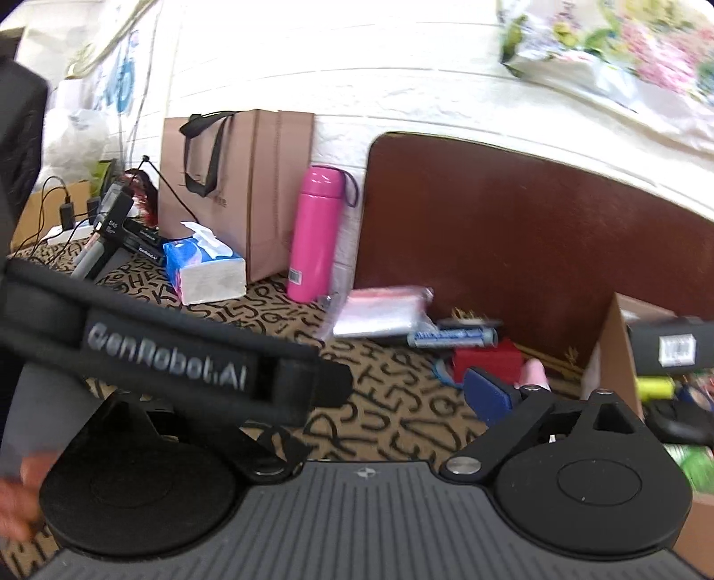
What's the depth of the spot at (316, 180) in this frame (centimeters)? 44.2
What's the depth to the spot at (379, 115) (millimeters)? 401
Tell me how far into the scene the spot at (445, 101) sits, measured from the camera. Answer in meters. 0.348
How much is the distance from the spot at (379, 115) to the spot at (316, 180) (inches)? 4.9
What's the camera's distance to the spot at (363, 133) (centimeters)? 42.6
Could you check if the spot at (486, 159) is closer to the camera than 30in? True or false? True.
